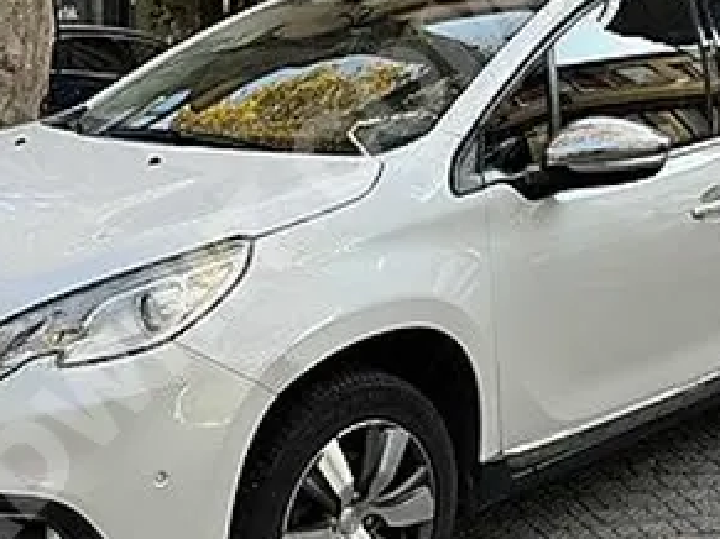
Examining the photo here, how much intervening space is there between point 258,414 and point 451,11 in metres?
1.58

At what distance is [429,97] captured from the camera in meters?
3.26

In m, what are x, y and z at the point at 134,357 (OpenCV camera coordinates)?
(-0.44, 0.17, 2.44)

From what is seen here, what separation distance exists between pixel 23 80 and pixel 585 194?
3.98m

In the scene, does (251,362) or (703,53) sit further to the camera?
(703,53)

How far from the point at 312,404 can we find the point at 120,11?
13857 mm

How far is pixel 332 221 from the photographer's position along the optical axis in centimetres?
276

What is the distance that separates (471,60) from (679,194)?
739 millimetres

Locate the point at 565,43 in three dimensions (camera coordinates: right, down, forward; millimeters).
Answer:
(538, -600, 3428)

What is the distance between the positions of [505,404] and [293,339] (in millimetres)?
774

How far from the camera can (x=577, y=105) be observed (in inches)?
135

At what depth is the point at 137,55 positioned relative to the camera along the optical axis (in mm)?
11713

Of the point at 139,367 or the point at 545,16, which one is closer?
the point at 139,367

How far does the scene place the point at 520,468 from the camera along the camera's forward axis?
326cm

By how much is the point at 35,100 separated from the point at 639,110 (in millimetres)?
3886

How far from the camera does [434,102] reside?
3.23 meters

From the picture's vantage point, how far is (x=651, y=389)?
12.0 ft

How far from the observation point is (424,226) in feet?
9.56

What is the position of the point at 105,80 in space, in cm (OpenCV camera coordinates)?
(-225, -167, 1104)

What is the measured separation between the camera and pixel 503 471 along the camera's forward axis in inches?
127
